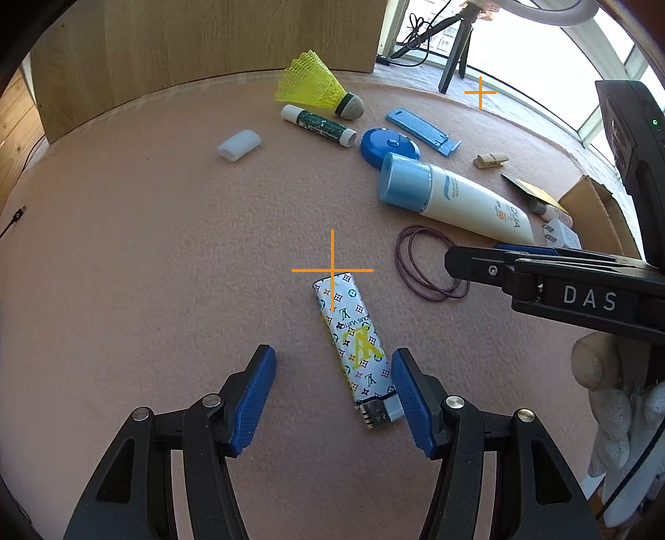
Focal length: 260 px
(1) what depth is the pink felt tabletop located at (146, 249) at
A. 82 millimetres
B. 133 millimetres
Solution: B. 133 millimetres
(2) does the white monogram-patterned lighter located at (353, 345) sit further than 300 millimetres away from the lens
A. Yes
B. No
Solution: B. No
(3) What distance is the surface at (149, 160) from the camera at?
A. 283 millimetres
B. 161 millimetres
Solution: B. 161 millimetres
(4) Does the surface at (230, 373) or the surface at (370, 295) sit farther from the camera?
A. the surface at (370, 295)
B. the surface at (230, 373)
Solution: A. the surface at (370, 295)
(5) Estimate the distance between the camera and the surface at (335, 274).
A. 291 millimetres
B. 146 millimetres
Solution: B. 146 millimetres
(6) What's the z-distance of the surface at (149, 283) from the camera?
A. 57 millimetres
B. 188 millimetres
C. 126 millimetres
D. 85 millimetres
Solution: C. 126 millimetres
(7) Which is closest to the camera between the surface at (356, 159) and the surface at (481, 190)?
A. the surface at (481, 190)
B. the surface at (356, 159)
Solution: A. the surface at (481, 190)
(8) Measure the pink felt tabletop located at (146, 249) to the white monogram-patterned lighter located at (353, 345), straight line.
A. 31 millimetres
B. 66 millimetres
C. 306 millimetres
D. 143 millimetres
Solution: D. 143 millimetres
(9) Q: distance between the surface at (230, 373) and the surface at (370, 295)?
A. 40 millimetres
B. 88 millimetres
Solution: B. 88 millimetres
